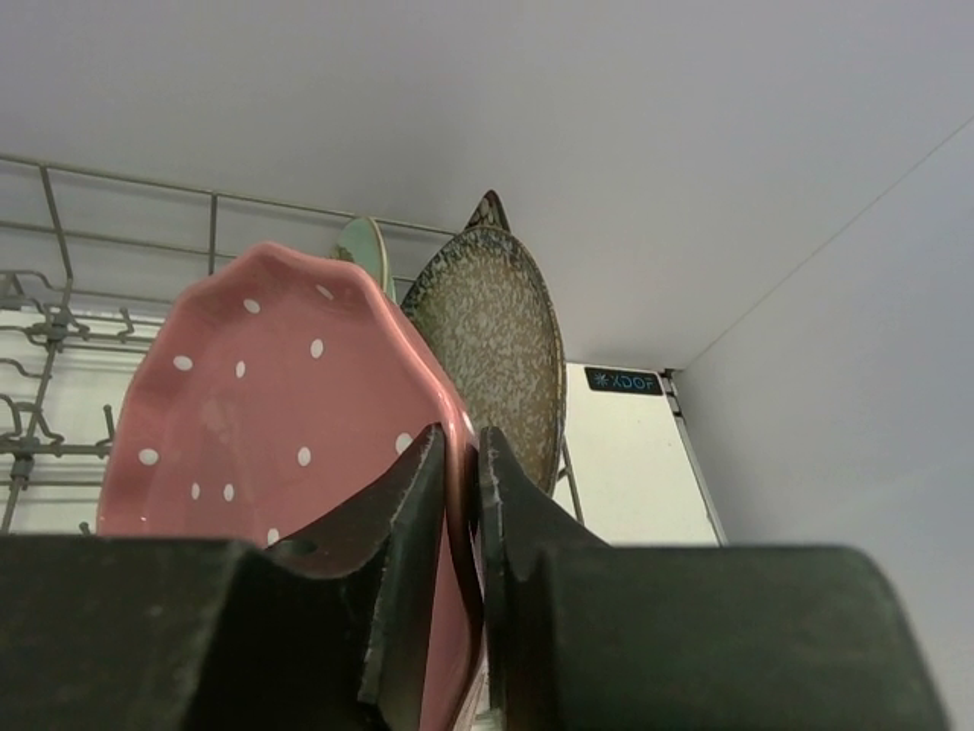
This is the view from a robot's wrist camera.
Operator: Would the hand remain short of the pink dotted plate at pixel [285, 381] following a 2 cm forward move along its axis? (Y/N)
Robot: Y.
Operator: Exercise: find the lateral displacement from the fingertips to the pink dotted plate at pixel [285, 381].
Robot: 6.5 cm to the left.
